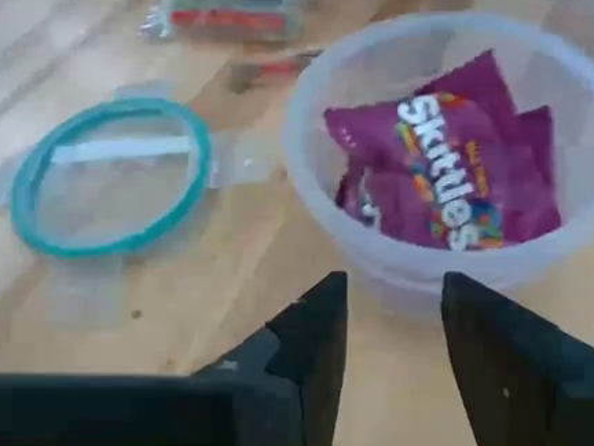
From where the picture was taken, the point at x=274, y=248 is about 21 cm away.
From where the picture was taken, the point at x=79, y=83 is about 31 cm away.
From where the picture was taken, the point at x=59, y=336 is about 21 cm away.
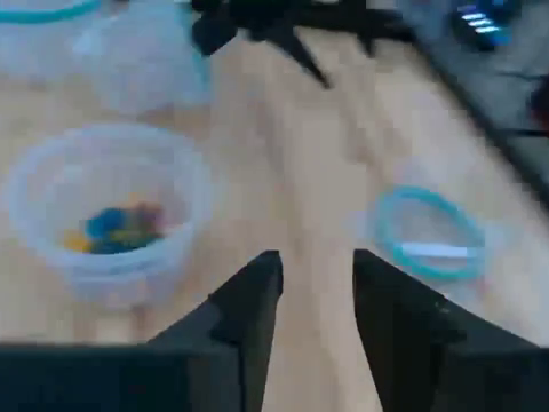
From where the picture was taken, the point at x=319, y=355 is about 24 cm away.
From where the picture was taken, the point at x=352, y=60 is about 55 cm away.
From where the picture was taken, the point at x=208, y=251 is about 27 cm away.
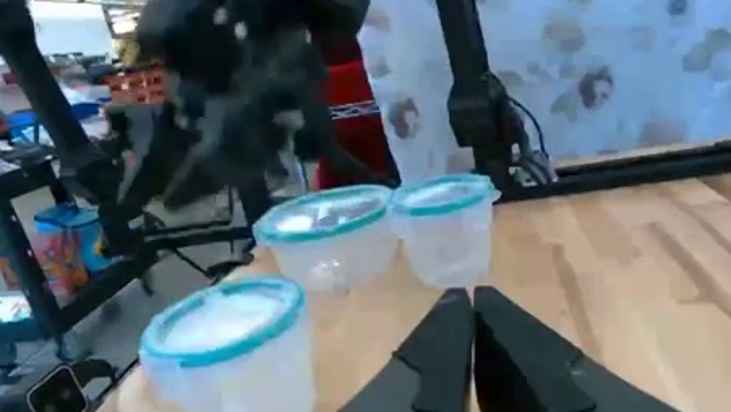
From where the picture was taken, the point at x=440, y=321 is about 9 cm away.
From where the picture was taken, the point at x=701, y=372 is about 31 cm away.
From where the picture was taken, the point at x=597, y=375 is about 7 cm away.
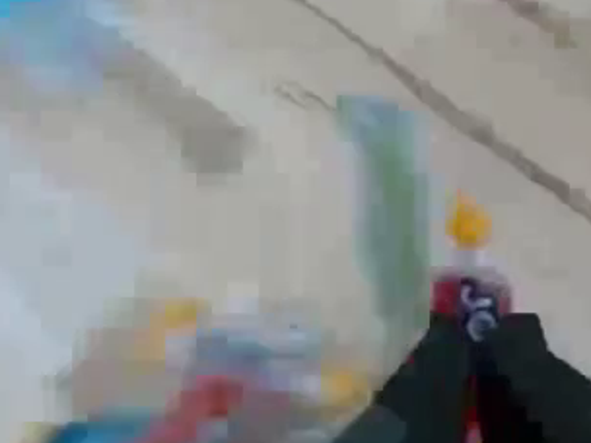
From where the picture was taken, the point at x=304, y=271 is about 16 cm away.
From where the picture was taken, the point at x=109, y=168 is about 18 cm away.
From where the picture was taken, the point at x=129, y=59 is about 19 cm away.
